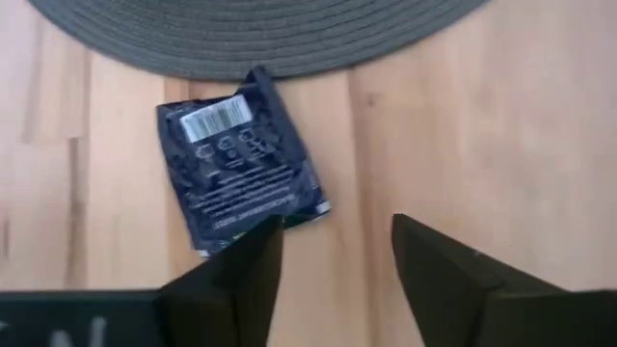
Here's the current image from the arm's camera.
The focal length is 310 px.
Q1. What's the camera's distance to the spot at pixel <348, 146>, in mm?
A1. ~143mm

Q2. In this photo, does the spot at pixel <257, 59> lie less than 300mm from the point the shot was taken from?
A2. Yes

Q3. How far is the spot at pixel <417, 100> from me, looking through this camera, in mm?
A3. ~141mm

